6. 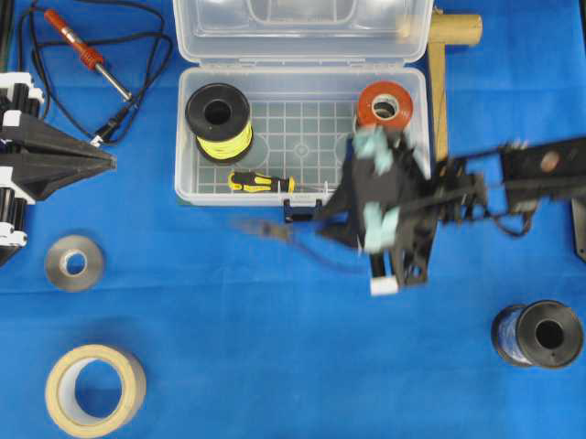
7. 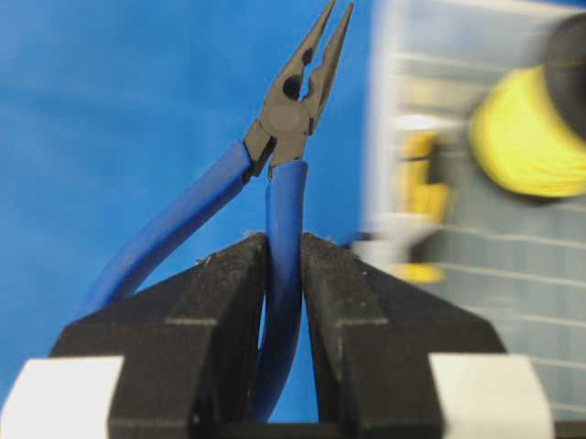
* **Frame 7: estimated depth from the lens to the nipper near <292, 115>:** 14.7 cm
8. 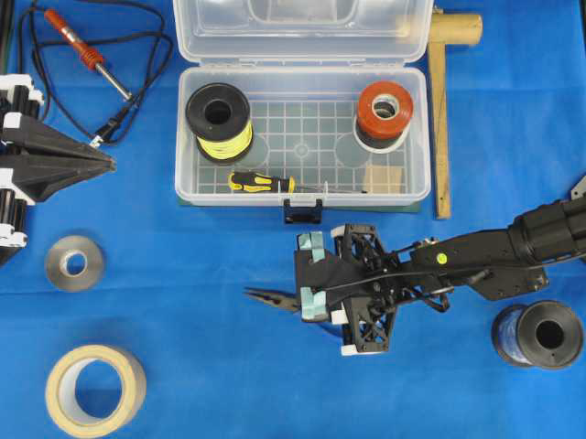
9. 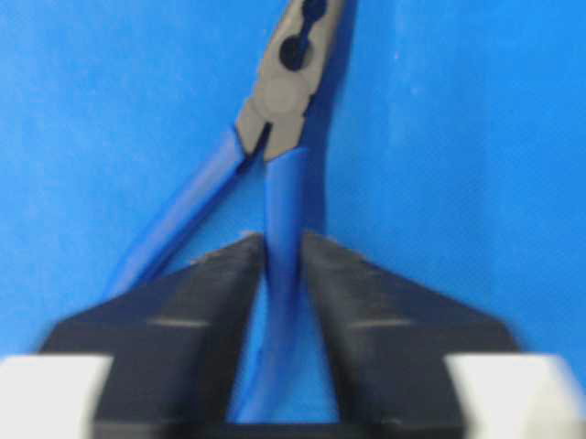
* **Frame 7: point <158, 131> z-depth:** 36.0 cm
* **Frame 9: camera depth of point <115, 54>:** 16.5 cm
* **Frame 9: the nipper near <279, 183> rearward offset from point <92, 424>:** 7.4 cm
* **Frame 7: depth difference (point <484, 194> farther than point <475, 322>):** 27.3 cm
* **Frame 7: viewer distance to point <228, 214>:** 35.1 cm
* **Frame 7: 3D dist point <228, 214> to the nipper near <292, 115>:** 20.7 cm
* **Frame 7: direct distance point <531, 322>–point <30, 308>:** 28.4 cm
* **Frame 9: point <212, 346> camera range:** 8.3 cm
